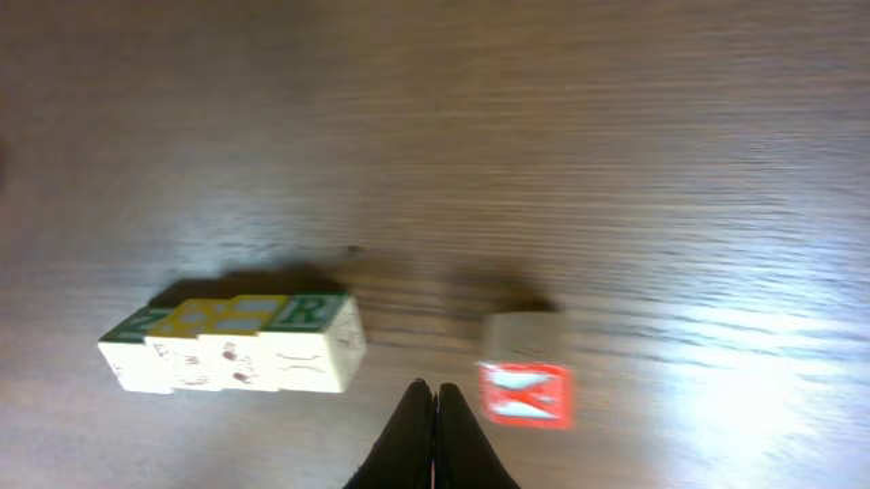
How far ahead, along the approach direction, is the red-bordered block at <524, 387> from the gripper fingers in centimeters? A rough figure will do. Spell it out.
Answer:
Five centimetres.
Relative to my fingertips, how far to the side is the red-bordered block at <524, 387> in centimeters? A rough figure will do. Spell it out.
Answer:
Three centimetres right.
